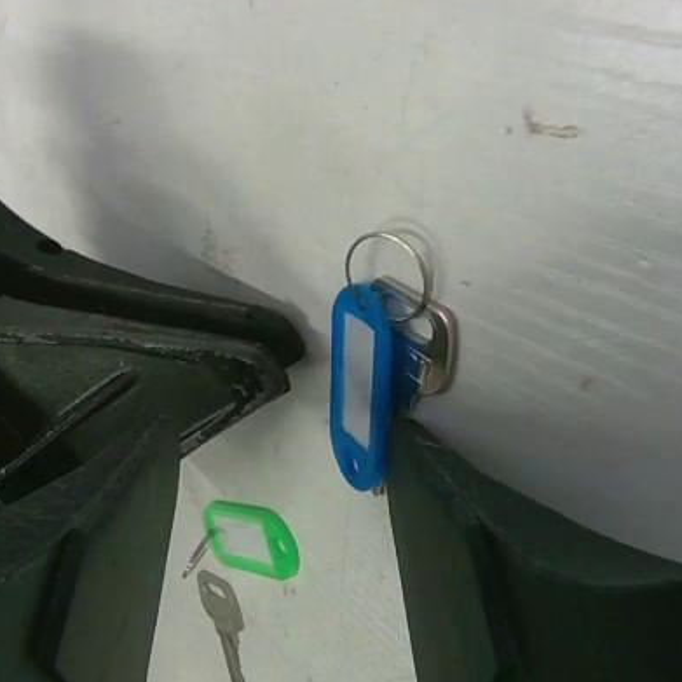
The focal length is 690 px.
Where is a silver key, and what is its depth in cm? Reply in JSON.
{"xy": [218, 599], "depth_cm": 24.8}
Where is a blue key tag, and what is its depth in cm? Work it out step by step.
Position in the image: (361, 363)
Endpoints: (361, 285), (361, 491)
Span in pixels = 491 - 285 = 206 px
True span ≈ 4.7 cm
Distance from the camera = focal length × true span / span in pixels = 690 × 4.7 / 206 = 15.7 cm
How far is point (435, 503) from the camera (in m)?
0.099
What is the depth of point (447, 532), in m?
0.093
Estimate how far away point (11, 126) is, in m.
0.280
